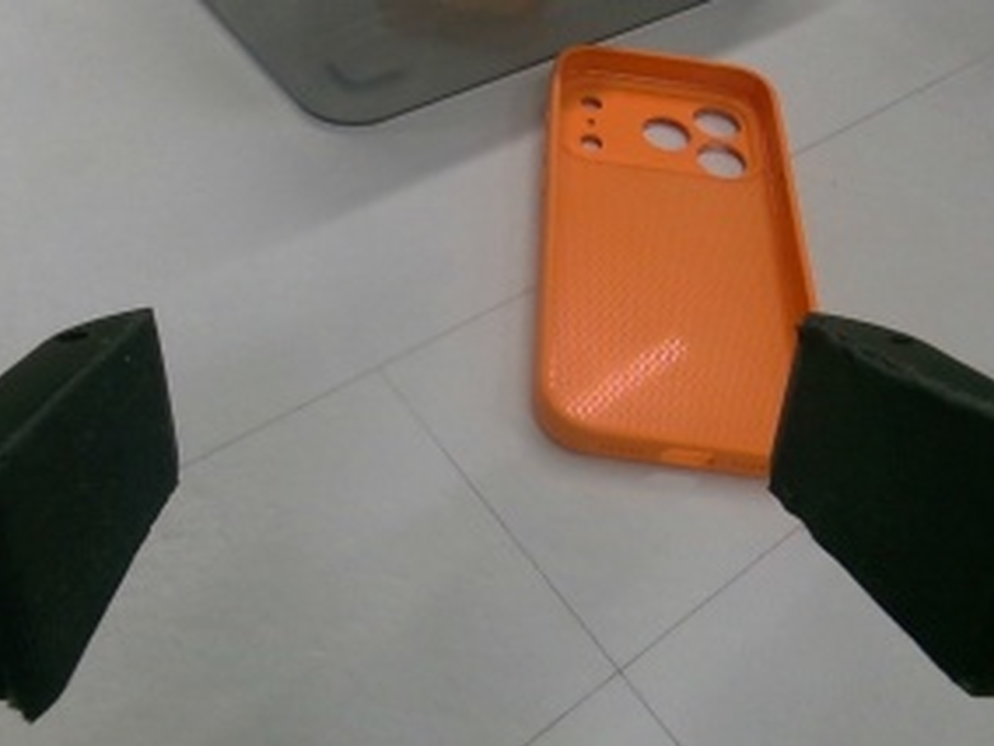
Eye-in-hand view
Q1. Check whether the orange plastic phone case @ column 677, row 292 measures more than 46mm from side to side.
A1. yes

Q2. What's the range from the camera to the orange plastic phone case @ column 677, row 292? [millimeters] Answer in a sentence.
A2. It's roughly 216mm from the lens.

